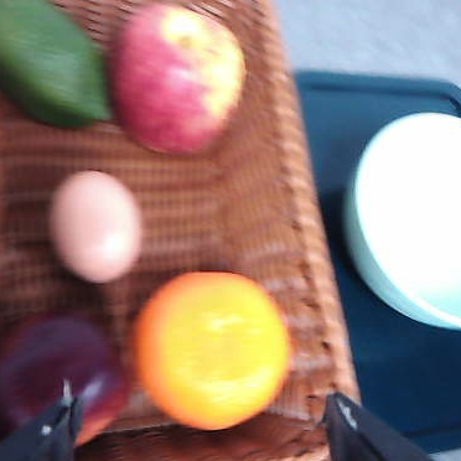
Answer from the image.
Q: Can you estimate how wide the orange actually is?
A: Approx. 7.4 cm.
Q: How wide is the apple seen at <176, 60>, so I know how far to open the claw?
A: Approx. 7.0 cm.
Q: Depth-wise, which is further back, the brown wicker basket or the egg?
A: The brown wicker basket.
